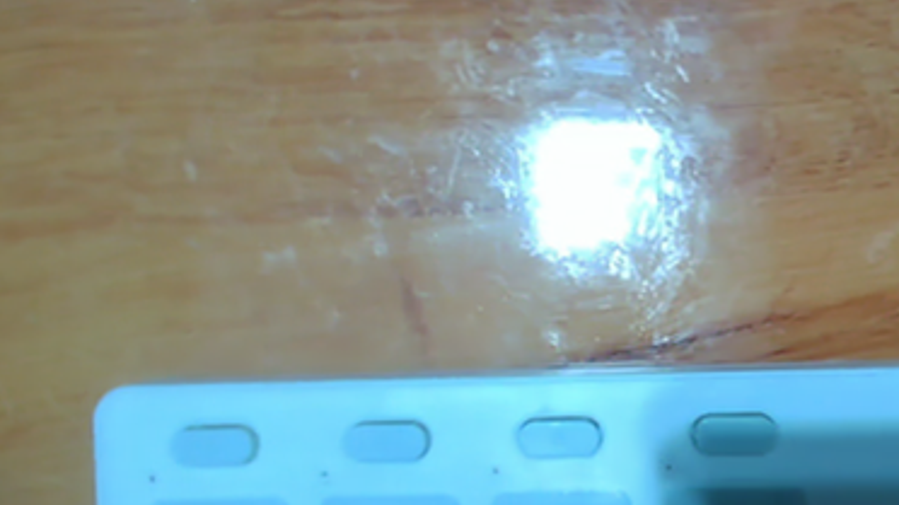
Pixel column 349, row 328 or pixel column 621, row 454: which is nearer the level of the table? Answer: pixel column 349, row 328
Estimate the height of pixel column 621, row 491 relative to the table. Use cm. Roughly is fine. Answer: 3 cm
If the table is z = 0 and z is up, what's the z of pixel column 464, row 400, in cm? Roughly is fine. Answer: 3 cm
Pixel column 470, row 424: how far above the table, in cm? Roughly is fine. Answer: 3 cm
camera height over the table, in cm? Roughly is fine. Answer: 29 cm
